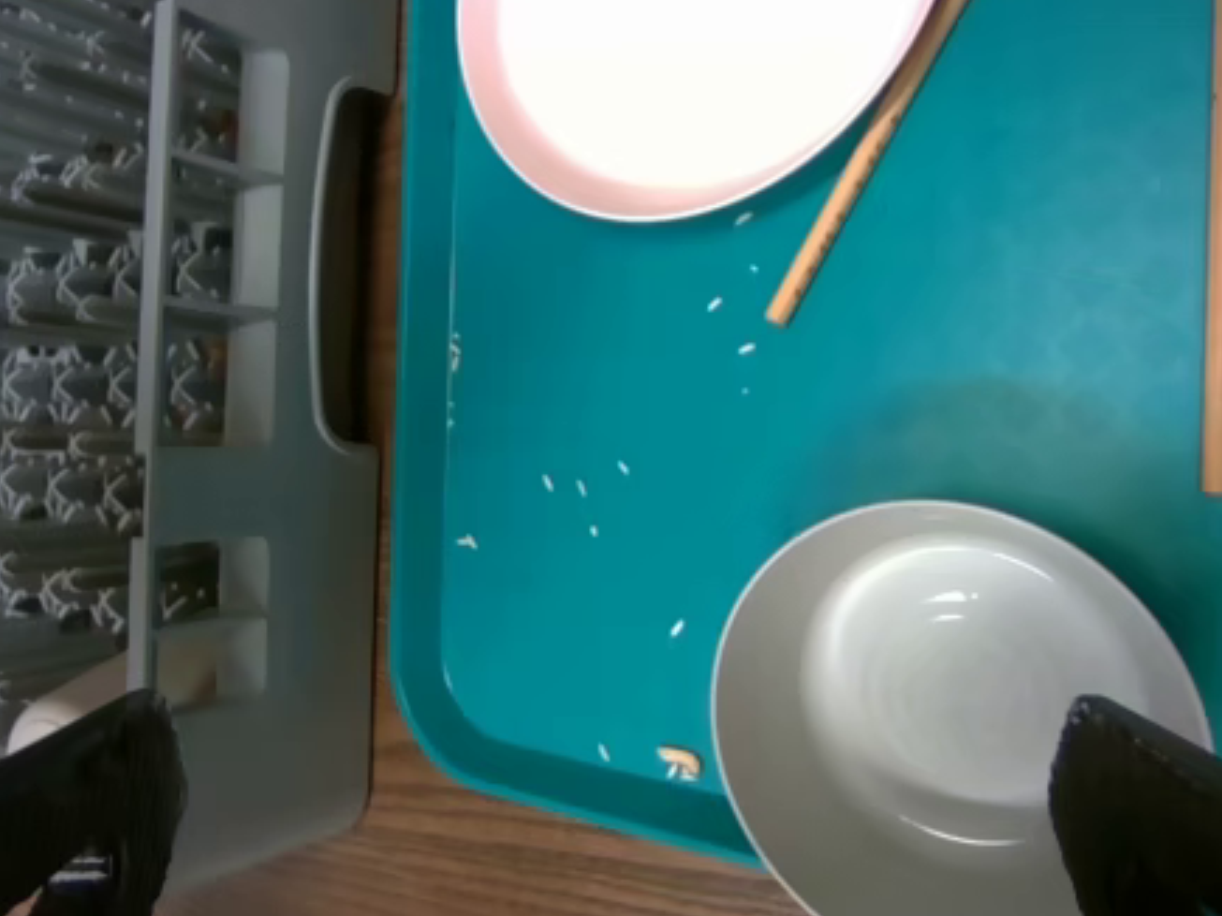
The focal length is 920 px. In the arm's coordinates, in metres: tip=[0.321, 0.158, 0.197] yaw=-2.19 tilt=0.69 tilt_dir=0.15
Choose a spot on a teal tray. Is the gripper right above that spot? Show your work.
Teal tray: at (979, 372)
Spot straight below the gripper: (948, 556)
Error right in the image ≈ 0.007 m
Error up in the image ≈ 0.053 m
Image right, in the arm's axes = (cos(yaw), sin(yaw)) = (cos(-2.19), sin(-2.19)) = (-0.580, -0.814)
Image up, in the arm's axes = (-sin(yaw), cos(yaw)) = (0.814, -0.580)
Move = error right * image right + error up * image up = 0.007 * (-0.580, -0.814) + 0.053 * (0.814, -0.580) = (0.039, -0.036) m
Goal = tip + move = (0.321, 0.158) + (0.039, -0.036) = (0.360, 0.122) m
Length of the move = sqrt(0.039^2 + (-0.036)^2) = 0.053 m
Lined up (within 0.02 m)? 0.053 >= 0.02, so no
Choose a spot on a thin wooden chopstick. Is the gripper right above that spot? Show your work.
Thin wooden chopstick: at (905, 85)
Spot straight below the gripper: (948, 556)
Error right in the image ≈ -0.011 m
Error up in the image ≈ 0.142 m
Image right, in the arm's axes = (cos(yaw), sin(yaw)) = (cos(-2.19), sin(-2.19)) = (-0.580, -0.814)
Image up, in the arm's axes = (-sin(yaw), cos(yaw)) = (0.814, -0.580)
Move = error right * image right + error up * image up = -0.011 * (-0.580, -0.814) + 0.142 * (0.814, -0.580) = (0.122, -0.073) m
Goal = tip + move = (0.321, 0.158) + (0.122, -0.073) = (0.443, 0.085) m
Length of the move = sqrt(0.122^2 + (-0.073)^2) = 0.142 m
Lined up (within 0.02 m)? 0.142 >= 0.02, so no
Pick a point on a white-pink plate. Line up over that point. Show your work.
White-pink plate: at (686, 35)
Spot straight below the gripper: (948, 556)
Error right in the image ≈ -0.087 m
Error up in the image ≈ 0.175 m
Image right, in the arm's axes = (cos(yaw), sin(yaw)) = (cos(-2.19), sin(-2.19)) = (-0.580, -0.814)
Image up, in the arm's axes = (-sin(yaw), cos(yaw)) = (0.814, -0.580)
Move = error right * image right + error up * image up = -0.087 * (-0.580, -0.814) + 0.175 * (0.814, -0.580) = (0.193, -0.031) m
Goal = tip + move = (0.321, 0.158) + (0.193, -0.031) = (0.514, 0.127) m
Length of the move = sqrt(0.193^2 + (-0.031)^2) = 0.195 m
Lined up before moving (within 0.02 m)? 0.195 >= 0.02, so no
